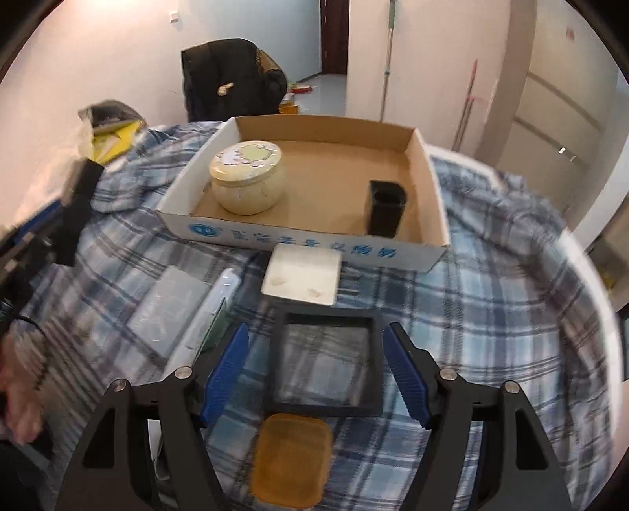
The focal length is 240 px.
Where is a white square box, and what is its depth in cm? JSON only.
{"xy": [303, 273], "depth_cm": 16.3}
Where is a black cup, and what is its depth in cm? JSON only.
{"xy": [385, 208], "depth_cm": 17.8}
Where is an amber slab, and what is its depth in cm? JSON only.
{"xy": [291, 460], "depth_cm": 10.9}
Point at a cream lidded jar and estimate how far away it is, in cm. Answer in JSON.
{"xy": [248, 177], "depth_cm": 18.4}
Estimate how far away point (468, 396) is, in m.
0.06
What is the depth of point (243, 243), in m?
0.19
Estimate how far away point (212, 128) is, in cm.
36.2
